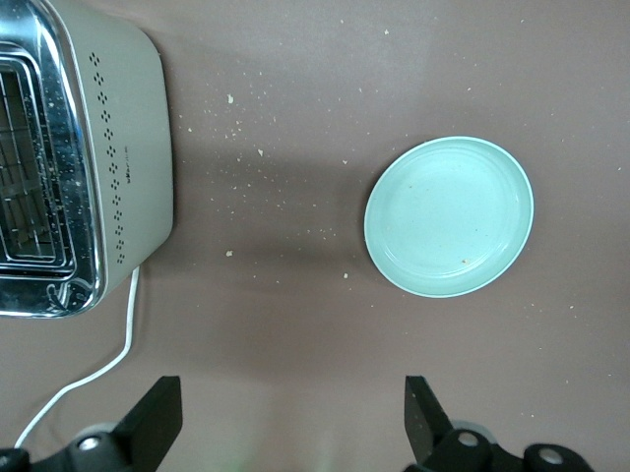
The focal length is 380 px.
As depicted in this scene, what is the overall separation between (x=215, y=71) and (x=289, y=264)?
0.791ft

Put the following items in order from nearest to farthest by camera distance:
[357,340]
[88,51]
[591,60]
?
[88,51]
[591,60]
[357,340]

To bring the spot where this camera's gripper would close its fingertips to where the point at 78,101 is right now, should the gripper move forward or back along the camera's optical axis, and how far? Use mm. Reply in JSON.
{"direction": "forward", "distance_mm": 93}

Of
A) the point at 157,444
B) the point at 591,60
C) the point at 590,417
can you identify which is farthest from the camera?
the point at 590,417

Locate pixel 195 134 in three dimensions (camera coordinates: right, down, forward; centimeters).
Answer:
(-14.0, -12.1, 43.4)

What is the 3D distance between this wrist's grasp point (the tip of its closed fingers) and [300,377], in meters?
0.42

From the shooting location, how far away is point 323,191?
0.46 metres

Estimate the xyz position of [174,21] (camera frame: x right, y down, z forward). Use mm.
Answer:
(-150, -229, 394)

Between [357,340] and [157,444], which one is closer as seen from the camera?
[157,444]

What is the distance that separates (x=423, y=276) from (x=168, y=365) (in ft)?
1.25

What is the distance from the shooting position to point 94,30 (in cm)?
28.0

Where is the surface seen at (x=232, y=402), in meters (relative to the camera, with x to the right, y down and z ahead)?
(-0.129, 0.246, 0.575)

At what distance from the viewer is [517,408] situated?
1.905 ft

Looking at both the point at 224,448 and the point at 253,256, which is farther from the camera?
the point at 224,448

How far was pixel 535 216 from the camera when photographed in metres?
0.47

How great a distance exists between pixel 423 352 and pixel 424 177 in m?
0.25

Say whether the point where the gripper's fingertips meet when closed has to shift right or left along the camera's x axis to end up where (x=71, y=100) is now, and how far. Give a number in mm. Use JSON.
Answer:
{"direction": "left", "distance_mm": 155}

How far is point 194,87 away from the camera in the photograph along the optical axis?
417 mm

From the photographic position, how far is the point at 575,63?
1.344 ft

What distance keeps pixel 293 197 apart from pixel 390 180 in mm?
116

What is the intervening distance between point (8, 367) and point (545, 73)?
800 mm

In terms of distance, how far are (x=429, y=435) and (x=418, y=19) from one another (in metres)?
0.41

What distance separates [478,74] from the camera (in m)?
0.41

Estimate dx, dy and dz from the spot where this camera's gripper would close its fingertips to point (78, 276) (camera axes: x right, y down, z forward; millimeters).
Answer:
(-178, -33, 133)

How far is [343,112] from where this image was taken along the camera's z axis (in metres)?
0.43

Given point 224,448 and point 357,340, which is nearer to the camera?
point 357,340

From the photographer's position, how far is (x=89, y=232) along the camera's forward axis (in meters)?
0.29
